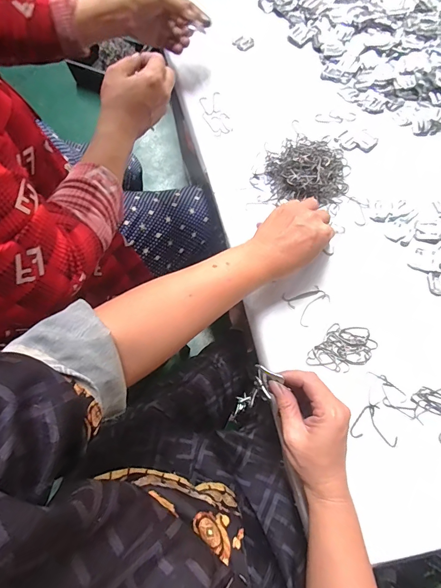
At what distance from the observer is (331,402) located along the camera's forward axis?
1.078ft

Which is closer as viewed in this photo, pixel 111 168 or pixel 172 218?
pixel 111 168

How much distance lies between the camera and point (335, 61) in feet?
1.946

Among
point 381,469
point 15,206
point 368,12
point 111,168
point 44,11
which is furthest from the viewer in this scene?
point 368,12

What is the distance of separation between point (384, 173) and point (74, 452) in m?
0.513

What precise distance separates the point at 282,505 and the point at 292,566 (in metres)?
0.060

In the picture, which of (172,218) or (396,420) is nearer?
(396,420)

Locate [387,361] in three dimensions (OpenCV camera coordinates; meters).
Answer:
(0.191, 0.077, 0.406)

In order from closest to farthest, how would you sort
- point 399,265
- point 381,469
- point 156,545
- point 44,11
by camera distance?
point 156,545
point 381,469
point 399,265
point 44,11

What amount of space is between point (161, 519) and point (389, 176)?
502mm

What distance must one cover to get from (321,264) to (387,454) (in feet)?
0.746

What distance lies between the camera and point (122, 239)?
523mm

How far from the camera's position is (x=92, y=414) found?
26.6 centimetres

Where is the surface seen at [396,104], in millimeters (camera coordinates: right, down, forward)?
(274, -296, 555)

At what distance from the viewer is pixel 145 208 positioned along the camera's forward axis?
570 millimetres

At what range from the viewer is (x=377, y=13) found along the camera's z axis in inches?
23.52

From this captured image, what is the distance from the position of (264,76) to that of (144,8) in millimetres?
209

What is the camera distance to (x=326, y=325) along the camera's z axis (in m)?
0.425

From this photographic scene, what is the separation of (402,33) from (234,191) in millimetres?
397

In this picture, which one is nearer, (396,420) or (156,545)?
(156,545)

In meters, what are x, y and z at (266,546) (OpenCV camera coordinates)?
(0.048, 0.264, 0.370)

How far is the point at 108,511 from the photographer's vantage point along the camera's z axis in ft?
0.640

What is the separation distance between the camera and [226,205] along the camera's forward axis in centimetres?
50.2
